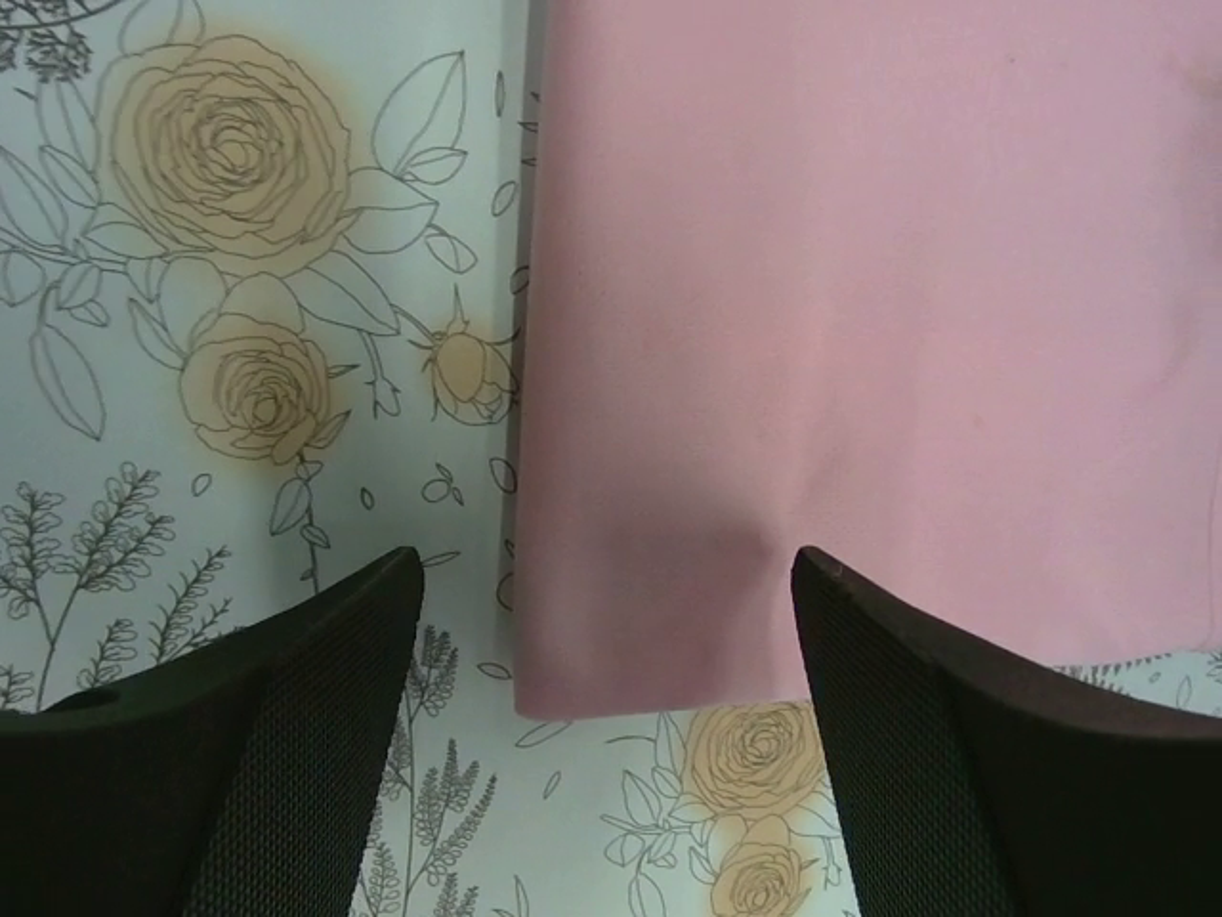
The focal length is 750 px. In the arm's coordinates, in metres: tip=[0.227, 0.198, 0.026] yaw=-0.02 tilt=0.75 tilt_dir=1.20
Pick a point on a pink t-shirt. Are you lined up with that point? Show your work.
Pink t-shirt: pixel (875, 262)
Where the gripper would land, going straight down: (604, 563)
Gap right in the image ≈ 0.059 m
Gap up in the image ≈ 0.059 m
Image right, in the arm's axes = (cos(yaw), sin(yaw)) = (cos(-0.02), sin(-0.02)) = (1.000, -0.020)
Image up, in the arm's axes = (-sin(yaw), cos(yaw)) = (0.020, 1.000)
Move = gap right × image right + gap up × image up = 0.059 × (1.000, -0.020) + 0.059 × (0.020, 1.000) = (0.060, 0.058) m
Goal = tip + move = (0.227, 0.198) + (0.060, 0.058) = (0.287, 0.256) m
Distance to move = √(0.060² + 0.058²) = 0.083 m
Lined up (within 0.02 m)? 0.083 ≥ 0.02, so no
